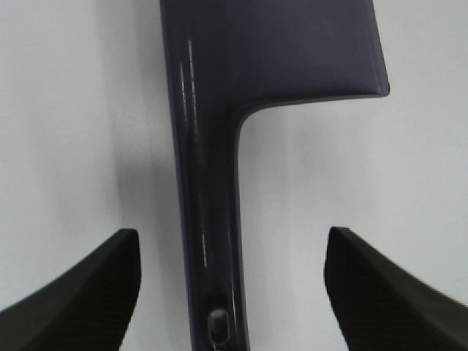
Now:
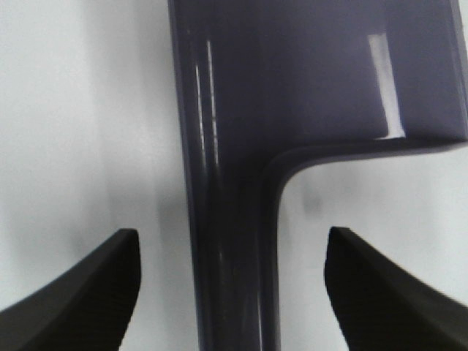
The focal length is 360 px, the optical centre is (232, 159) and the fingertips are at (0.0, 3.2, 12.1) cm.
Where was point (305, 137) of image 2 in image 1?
[259, 94]
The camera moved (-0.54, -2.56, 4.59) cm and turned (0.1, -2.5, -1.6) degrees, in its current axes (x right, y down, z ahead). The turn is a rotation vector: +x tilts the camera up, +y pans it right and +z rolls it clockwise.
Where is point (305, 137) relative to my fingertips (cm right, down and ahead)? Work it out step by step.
In image 1: (259, 94)
Lens distortion: small
Corrected for the turn = (259, 94) rotated by (-0.1, 2.5, 1.6) degrees = (277, 95)
Shift in y = 95 - 137 = -42 px
Pixels from centre = 95 - 159 = -64 px
Depth = (focal length * move down - pixels from centre * move ahead) / shift = (360 * (-2.56) - (-64) * 4.59) / (-42) = (-921.6 - (-293.76)) / (-42) = -627.84 / (-42) = 14.9 cm
Right of the camera = (x - centre x) * depth / focal length = (305 - 232) * 14.9 / 360 = 3.0 cm
Down from the camera = (y - centre y) * depth / focal length = (137 - 159) * 14.9 / 360 = -0.9 cm
From the fingertips = (right, down, depth) - fingertips = (3.0, -0.9, 14.9) - (0.0, 3.2, 12.1) = (3.0, -4.1, 2.8) cm
If I closed now, would that point be between the fingertips? no
